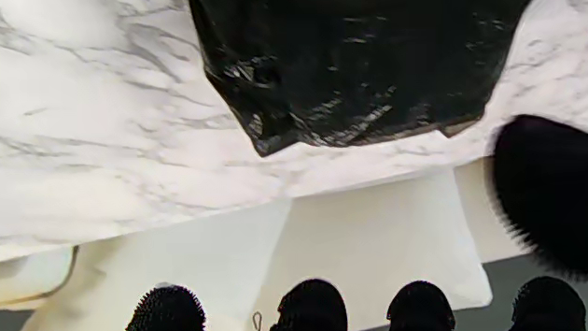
1. Tell me the distance from the camera to the point at [98, 32]. Report lengths in inches.
6.8 inches
2. How far into the scene is the point at [177, 86], counting from the camera in inches?
8.5 inches
3. If I'm looking through this camera, how far away is the point at [341, 21] in inches?
6.5 inches
4. Seen from the camera, which is farther off, the point at [224, 324] or the point at [147, 95]?
The point at [224, 324]
5. Can you tell how far the point at [119, 61] is from the camera in inches?
7.5 inches
6. what depth is the point at [366, 276] at
Report lengths in inches.
20.7 inches
7. Could you work out the distance between the point at [366, 276] and the point at [98, 32] in inches?
16.1 inches
8. how far between the point at [147, 95] and the point at [341, 21]
Report lengths in inches.
3.7 inches
